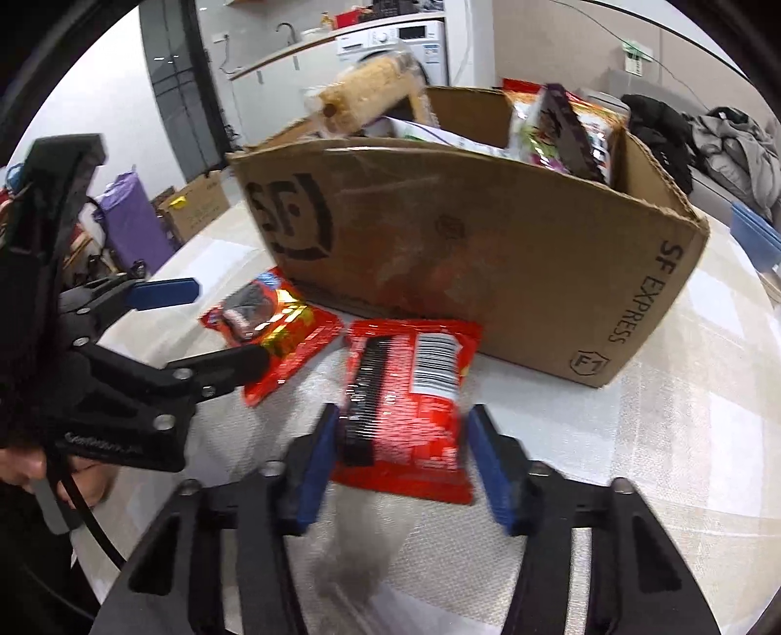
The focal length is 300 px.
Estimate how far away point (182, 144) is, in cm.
163.9
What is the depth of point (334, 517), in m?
0.099
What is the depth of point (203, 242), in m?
0.241
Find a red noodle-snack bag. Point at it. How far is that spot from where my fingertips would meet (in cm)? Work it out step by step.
Where the fingertips would meet: at (407, 420), depth ≈ 12.9 cm
Red noodle-snack bag: at (400, 437), depth ≈ 10.5 cm
Forward = object depth - fingertip depth = 10.5 - 12.9 = -2.4 cm
Right of the fingertips ≈ -0.3 cm
Down from the fingertips ≈ 0.0 cm
Total distance = √(forward² + right² + down²) = √((-2.4)² + (-0.3)² + 0.0²) = 2.4 cm
